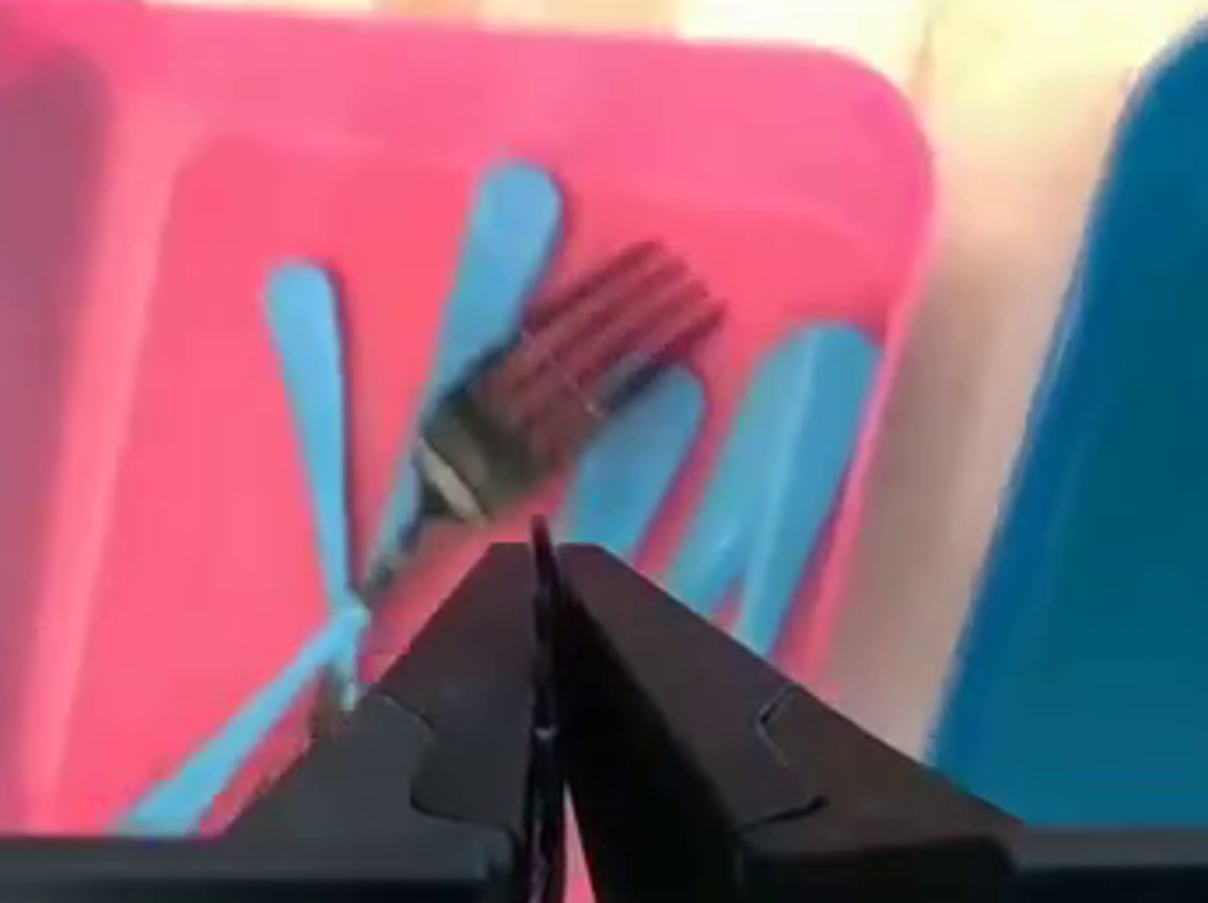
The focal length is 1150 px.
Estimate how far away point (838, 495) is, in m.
0.198
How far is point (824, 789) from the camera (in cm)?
6.3
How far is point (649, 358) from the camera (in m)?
0.214
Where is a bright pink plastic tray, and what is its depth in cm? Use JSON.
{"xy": [159, 152], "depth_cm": 27.1}
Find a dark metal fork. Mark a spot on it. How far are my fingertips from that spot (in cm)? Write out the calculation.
Where the fingertips would meet: pixel (570, 610), depth ~ 10.9 cm
Dark metal fork: pixel (618, 327), depth ~ 21.4 cm
Ahead = object depth - fingertip depth = 21.4 - 10.9 = 10.5 cm
Right of the fingertips ~ 1.9 cm
Down from the fingertips ~ -3.5 cm
Straight-line distance = sqrt(ahead**2 + right**2 + down**2) = sqrt(10.5**2 + 1.9**2 + (-3.5)**2) = 11.2 cm
